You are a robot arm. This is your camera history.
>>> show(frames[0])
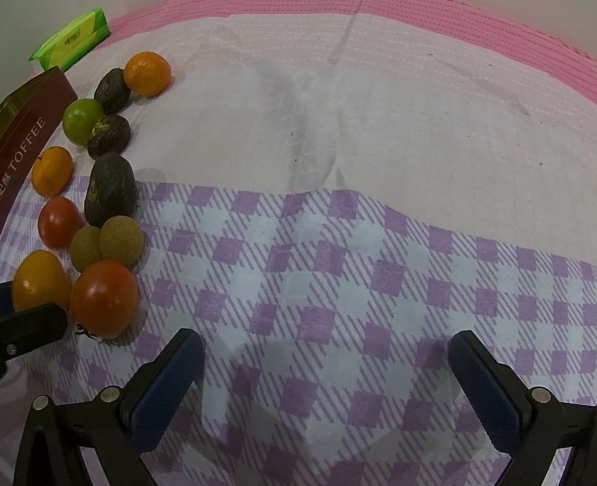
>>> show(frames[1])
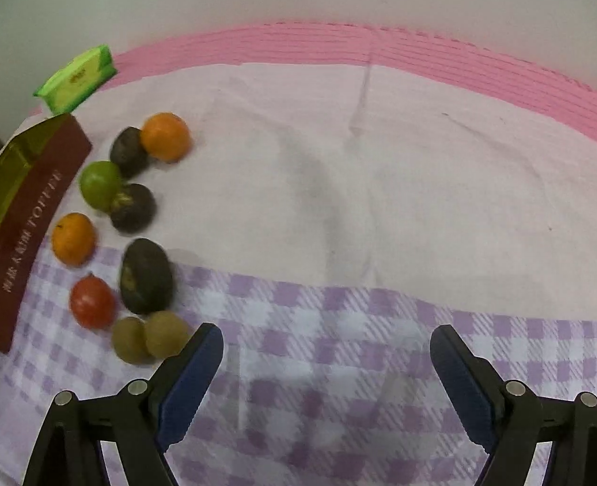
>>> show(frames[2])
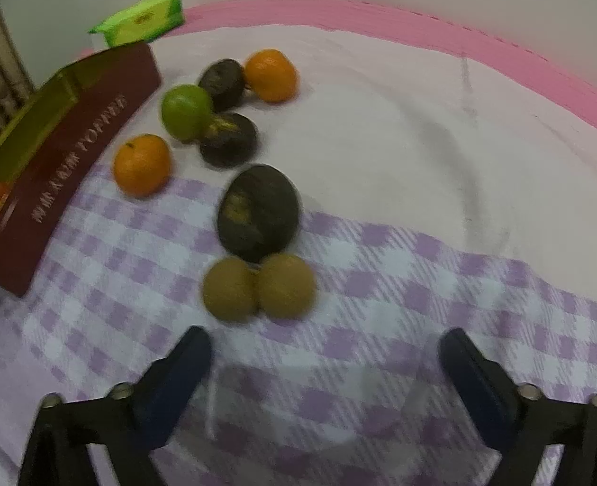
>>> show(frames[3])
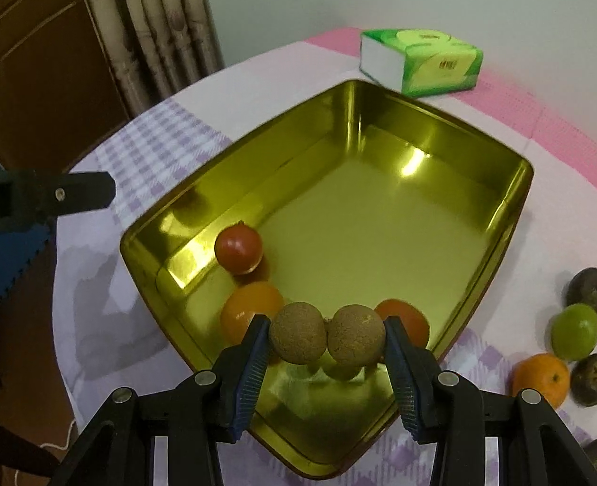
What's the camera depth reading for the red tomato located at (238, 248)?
About 17.0 centimeters.
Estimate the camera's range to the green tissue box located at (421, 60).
That's 24.9 centimeters.
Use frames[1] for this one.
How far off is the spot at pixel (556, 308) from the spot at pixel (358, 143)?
That's roughly 17.7 centimeters.
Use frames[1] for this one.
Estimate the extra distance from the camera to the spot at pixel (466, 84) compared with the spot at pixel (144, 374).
About 11.6 centimeters further away.
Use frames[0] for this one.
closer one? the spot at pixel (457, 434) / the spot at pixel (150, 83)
The spot at pixel (457, 434) is nearer the lens.
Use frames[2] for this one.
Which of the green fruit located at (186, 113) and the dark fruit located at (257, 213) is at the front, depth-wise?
It's the dark fruit.
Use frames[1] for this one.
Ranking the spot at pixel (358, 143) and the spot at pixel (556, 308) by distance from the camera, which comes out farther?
The spot at pixel (358, 143), it's more distant.
